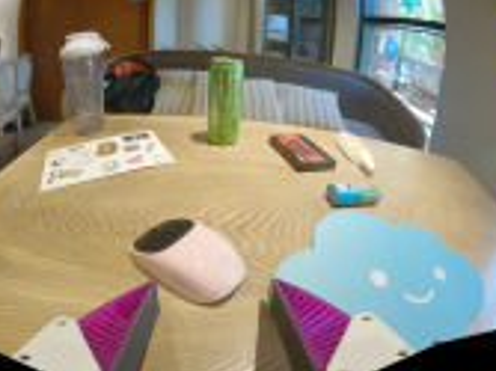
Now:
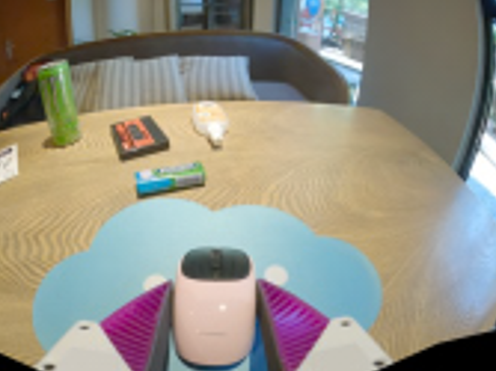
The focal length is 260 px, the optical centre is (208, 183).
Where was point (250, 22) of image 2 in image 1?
[330, 57]
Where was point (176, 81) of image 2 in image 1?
[275, 105]
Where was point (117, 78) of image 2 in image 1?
hidden
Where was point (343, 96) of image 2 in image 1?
[420, 144]
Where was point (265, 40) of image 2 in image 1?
[353, 79]
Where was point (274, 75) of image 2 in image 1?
[361, 115]
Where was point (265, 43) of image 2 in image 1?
[353, 82]
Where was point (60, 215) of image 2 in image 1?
[261, 212]
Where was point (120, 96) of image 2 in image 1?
hidden
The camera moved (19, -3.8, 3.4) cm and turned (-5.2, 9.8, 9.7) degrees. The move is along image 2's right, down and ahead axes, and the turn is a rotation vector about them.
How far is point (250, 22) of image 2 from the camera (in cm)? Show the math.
Match in image 1: (330, 57)
Lens distortion: too large to triangulate
Depth ~ 221.9 cm
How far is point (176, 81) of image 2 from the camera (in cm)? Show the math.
Match in image 1: (275, 105)
Lens distortion: too large to triangulate
Depth ~ 112.1 cm
